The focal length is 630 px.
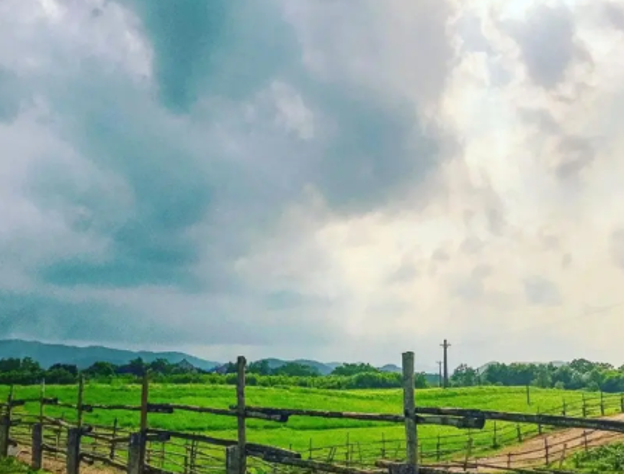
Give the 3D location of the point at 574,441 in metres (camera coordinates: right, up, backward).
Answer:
(15.29, -11.97, -35.82)

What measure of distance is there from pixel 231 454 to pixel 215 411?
4.12 feet

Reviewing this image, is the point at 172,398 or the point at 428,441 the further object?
the point at 172,398

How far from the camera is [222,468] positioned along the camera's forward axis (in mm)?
22342

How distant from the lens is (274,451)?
7.86 m

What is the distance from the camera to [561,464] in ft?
94.1

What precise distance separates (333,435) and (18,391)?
29478 mm

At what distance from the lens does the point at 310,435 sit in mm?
40445

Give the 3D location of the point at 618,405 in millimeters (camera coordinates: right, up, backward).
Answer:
(26060, -14390, -52413)

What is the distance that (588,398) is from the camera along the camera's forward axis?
58266 millimetres

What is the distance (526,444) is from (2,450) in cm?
2925

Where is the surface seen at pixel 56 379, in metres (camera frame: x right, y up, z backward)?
(-32.21, -18.14, -78.17)

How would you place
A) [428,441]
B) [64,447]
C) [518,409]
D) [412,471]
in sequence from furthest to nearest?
[518,409], [428,441], [64,447], [412,471]

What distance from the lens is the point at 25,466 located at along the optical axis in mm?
15181

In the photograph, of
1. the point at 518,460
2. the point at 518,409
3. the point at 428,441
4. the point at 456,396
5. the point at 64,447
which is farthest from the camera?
the point at 456,396

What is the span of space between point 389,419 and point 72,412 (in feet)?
138

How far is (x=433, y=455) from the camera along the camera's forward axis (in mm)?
31262

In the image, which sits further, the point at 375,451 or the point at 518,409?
the point at 518,409

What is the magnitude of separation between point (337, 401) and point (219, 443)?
5001cm

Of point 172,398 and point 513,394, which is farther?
point 513,394

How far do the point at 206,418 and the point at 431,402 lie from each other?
2472 cm

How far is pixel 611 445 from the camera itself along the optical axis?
3007cm

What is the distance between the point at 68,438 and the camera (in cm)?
1274
